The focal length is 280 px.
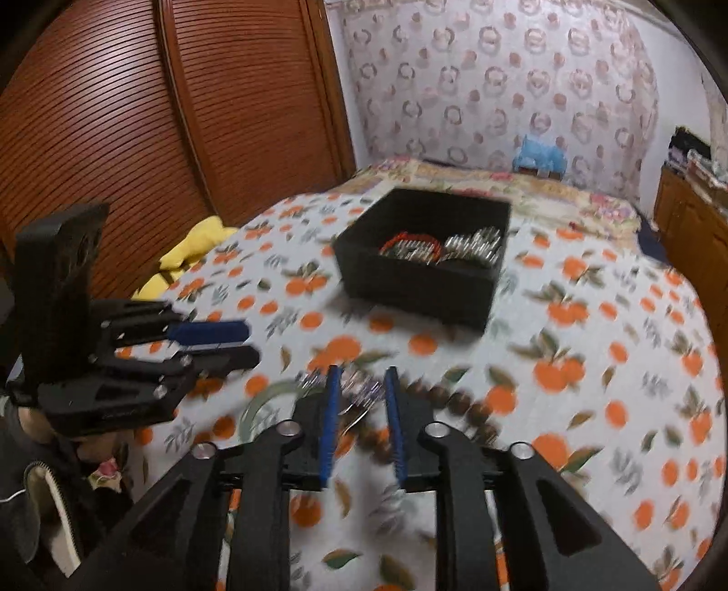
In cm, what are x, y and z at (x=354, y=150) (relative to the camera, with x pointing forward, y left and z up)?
(208.8, 6.9, 131.1)

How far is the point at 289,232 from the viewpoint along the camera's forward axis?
37.9cm

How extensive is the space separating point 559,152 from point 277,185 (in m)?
1.78

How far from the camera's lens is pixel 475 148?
1.69 metres

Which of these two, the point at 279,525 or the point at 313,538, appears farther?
the point at 313,538

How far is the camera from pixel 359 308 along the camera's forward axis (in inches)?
9.60

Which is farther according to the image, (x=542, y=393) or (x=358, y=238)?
(x=358, y=238)

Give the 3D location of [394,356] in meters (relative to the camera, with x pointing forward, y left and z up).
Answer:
(0.201, -0.023, -0.036)

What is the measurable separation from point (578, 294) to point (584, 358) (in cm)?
7.4

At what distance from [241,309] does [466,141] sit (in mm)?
2060

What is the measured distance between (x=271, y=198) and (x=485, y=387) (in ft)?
3.56

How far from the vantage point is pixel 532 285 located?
0.735 ft

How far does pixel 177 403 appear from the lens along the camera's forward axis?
0.374 feet

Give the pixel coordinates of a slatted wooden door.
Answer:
(137, 114)

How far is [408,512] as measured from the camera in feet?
0.40

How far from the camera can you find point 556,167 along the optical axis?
53.22 inches

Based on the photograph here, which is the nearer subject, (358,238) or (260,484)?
(260,484)

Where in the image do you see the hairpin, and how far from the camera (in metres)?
[360,391], 0.159 metres

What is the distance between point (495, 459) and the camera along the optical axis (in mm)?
69
